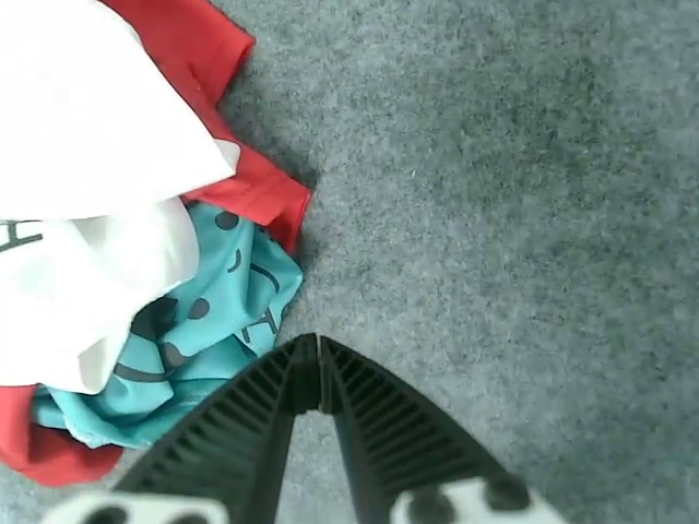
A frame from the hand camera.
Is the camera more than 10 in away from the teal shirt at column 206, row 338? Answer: Nope.
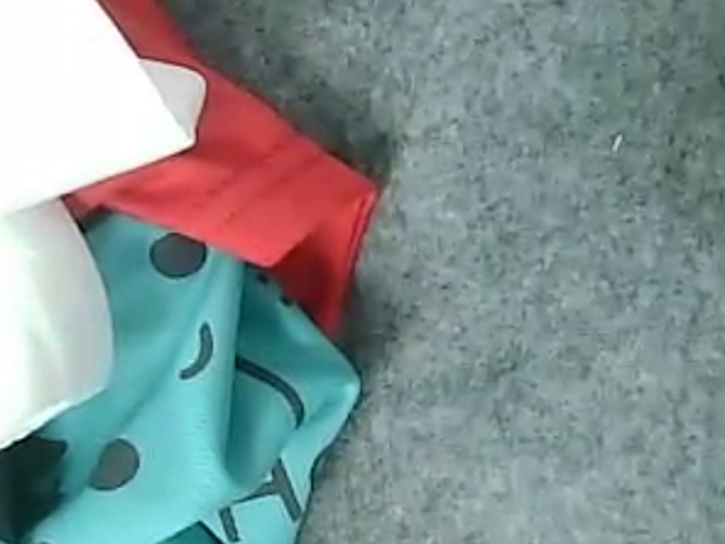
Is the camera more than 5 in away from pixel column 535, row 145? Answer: Yep.
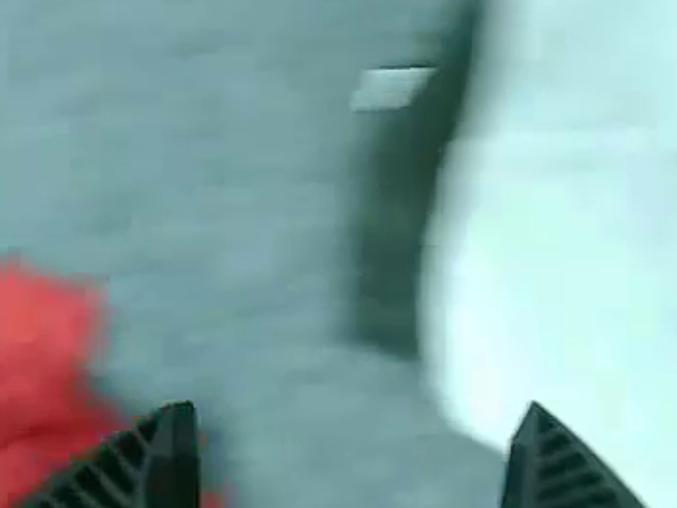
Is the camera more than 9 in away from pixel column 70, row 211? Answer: Yep.
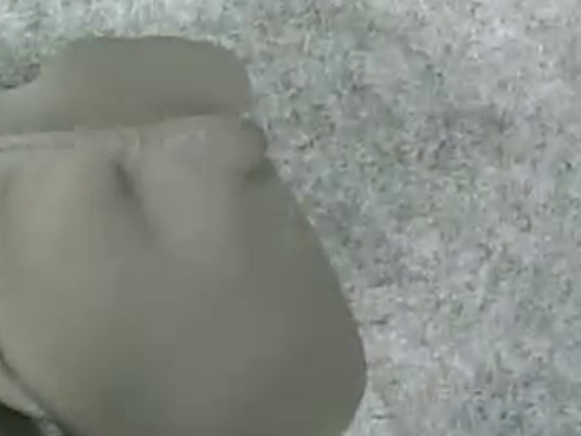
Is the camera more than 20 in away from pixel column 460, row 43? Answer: Nope.
